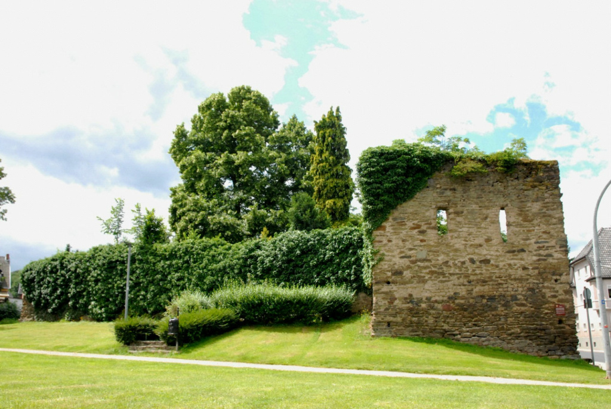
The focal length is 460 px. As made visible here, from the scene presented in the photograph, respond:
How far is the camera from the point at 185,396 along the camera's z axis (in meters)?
6.84

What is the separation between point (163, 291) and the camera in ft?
71.7

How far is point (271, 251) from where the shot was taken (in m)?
19.5

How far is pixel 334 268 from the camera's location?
1797 centimetres

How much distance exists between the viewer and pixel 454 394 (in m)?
7.89

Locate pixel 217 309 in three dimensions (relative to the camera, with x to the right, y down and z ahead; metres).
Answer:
(-3.17, 3.78, 16.50)

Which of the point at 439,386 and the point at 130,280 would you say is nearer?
the point at 439,386

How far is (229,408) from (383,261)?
1011 cm

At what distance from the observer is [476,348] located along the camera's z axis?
14.3 m

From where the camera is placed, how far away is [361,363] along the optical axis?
11.9 metres

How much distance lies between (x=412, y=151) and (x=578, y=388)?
8.65m

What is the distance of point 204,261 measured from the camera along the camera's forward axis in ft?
68.4

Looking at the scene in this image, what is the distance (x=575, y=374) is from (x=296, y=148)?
2257 cm

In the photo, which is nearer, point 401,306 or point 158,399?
point 158,399

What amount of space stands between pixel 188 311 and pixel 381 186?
8.60 meters

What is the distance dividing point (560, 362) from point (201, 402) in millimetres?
12354

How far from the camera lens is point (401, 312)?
15.1 metres

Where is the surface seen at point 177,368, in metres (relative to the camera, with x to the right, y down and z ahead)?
(-3.11, 3.97, 11.13)

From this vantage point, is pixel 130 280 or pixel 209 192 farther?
pixel 209 192

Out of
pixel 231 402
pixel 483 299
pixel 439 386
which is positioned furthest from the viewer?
pixel 483 299

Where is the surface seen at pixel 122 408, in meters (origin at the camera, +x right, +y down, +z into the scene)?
(-2.31, 2.57, 5.79)

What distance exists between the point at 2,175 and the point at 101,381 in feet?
82.5

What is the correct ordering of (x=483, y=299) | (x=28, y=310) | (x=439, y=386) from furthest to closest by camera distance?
(x=28, y=310), (x=483, y=299), (x=439, y=386)
